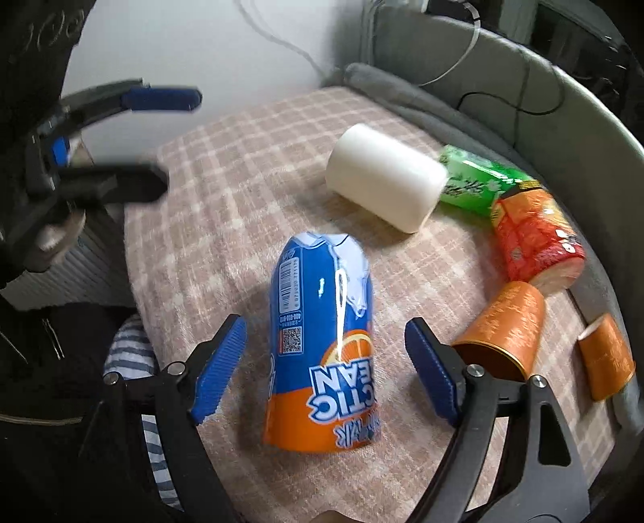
Which sits in front relative to the camera, pixel [416, 149] or pixel [259, 181]? Answer in JSON. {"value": "pixel [259, 181]"}
Checking: how far is pixel [349, 444] from my camera right now? Use inches. A rough figure will do. Answer in JSON. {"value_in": 3}
From the viewpoint of this shot, is pixel [346, 318] under 8 inches away? Answer in JSON. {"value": true}
